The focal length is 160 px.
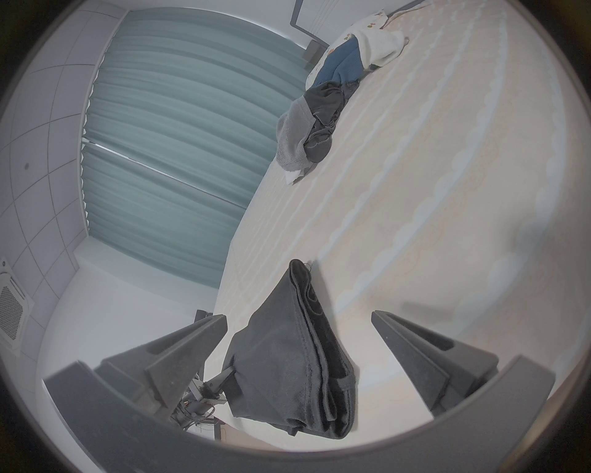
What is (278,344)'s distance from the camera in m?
0.184

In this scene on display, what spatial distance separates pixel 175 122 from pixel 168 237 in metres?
1.420

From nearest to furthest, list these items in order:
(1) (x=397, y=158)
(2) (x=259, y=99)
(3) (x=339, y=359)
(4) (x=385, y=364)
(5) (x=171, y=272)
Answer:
(4) (x=385, y=364)
(3) (x=339, y=359)
(1) (x=397, y=158)
(2) (x=259, y=99)
(5) (x=171, y=272)

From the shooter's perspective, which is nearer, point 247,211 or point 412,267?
point 412,267

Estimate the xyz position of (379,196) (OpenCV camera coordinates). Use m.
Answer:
(0.092, -0.045, 0.159)

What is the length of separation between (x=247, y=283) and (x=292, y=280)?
33.2 centimetres

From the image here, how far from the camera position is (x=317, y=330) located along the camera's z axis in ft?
0.484

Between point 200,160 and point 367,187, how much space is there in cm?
171.0

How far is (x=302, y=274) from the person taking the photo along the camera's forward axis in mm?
201

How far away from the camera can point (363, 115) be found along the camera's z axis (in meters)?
0.238

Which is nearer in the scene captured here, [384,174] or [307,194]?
[384,174]

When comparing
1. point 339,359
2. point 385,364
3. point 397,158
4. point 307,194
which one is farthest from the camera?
point 307,194

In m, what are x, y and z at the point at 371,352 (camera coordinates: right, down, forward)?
(0.062, 0.093, 0.103)

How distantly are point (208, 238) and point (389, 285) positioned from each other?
2.122 metres

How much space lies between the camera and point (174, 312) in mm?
2055

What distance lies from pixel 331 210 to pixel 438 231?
151 mm

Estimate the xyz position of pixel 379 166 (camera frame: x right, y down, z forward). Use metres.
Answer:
(0.102, -0.086, 0.171)

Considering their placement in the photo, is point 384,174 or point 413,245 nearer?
point 413,245

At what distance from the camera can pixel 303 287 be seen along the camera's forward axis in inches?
7.41

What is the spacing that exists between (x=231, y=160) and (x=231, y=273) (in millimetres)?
1148

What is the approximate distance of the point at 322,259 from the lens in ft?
0.678

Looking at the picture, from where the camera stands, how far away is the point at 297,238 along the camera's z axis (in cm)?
29.2

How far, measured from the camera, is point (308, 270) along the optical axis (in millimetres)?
204
